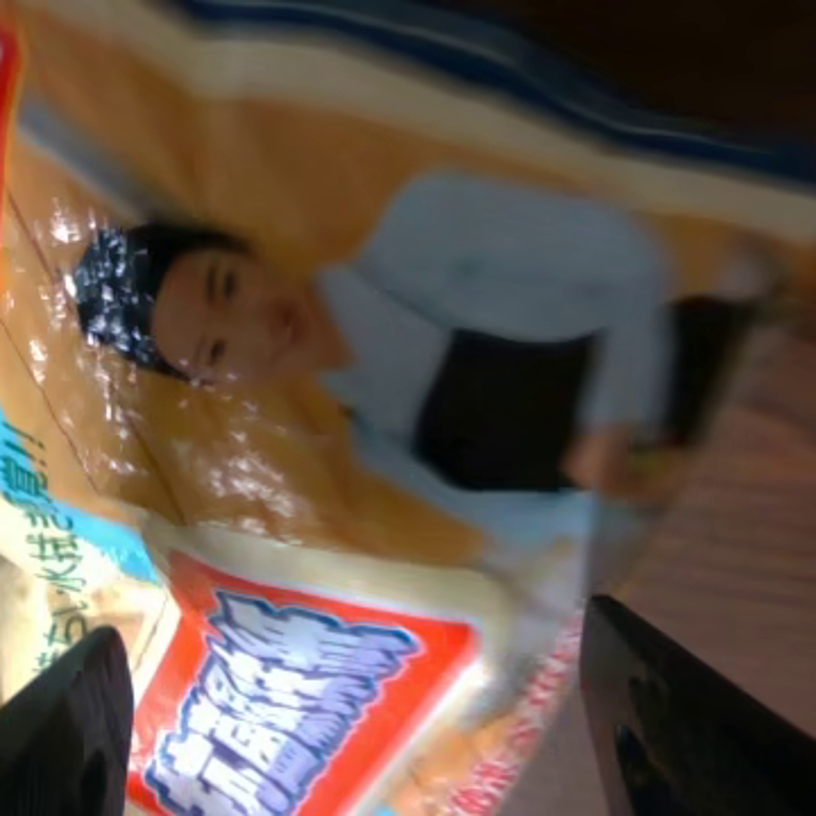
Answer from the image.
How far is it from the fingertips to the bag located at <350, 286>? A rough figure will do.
5 cm.
